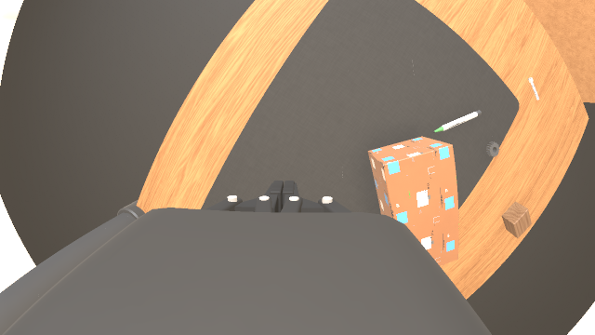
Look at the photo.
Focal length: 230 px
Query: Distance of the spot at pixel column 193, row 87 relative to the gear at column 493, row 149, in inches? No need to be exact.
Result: Just about 19in.
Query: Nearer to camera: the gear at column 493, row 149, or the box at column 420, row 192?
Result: The box, I think.
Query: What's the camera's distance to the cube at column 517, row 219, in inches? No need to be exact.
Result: Somewhere near 10in.
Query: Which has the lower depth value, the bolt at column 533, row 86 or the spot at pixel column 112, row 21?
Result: It's the bolt at column 533, row 86.
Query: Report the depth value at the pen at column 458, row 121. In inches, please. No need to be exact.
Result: Its depth is about 11in.
